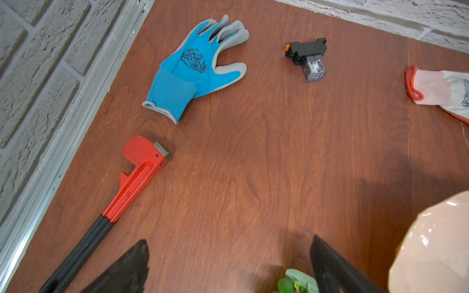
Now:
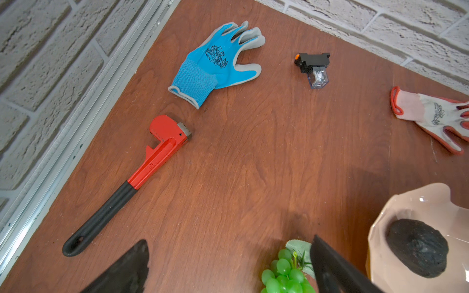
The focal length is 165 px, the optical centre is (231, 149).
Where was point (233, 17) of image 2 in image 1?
[212, 13]
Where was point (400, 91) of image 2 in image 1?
[418, 70]
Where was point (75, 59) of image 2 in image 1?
[43, 86]
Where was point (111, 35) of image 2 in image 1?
[83, 53]
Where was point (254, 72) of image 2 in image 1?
[238, 73]
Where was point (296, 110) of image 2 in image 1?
[291, 110]
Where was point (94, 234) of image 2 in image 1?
[71, 276]
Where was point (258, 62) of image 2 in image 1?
[243, 60]
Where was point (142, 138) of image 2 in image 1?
[119, 162]
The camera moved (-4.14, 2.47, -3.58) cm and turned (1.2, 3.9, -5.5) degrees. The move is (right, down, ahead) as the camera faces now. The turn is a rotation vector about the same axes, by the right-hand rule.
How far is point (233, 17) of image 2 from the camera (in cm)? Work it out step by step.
In image 1: (212, 13)
Lens distortion: small, but non-square pixels can throw off triangulation
Depth by eye ≈ 37.9 cm
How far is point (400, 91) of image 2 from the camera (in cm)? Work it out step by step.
In image 1: (418, 70)
Lens distortion: small
With the camera's turn undone = (418, 70) rotated by (-1.2, -3.9, 5.5) degrees = (399, 96)
Shift in y = 96 - 91 = 5 px, too small to triangulate
Depth by eye ≈ 37.4 cm
